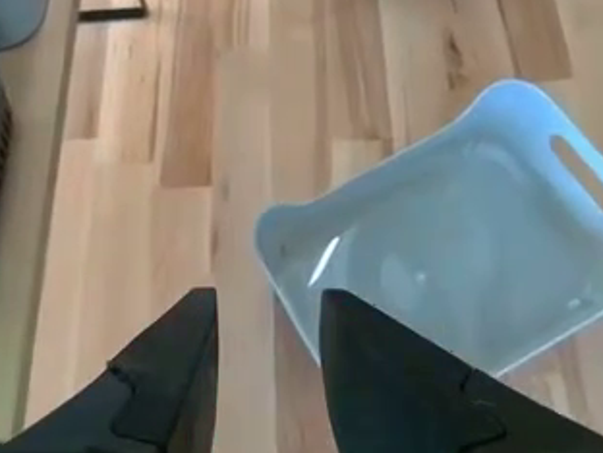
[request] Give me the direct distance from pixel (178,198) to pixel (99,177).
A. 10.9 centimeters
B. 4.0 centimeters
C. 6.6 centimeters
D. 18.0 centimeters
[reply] C. 6.6 centimeters
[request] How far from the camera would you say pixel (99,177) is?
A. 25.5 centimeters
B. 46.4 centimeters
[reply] B. 46.4 centimeters
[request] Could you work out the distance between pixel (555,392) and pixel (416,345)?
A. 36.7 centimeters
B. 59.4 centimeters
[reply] A. 36.7 centimeters
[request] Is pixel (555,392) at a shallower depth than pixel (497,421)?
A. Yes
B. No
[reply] B. No
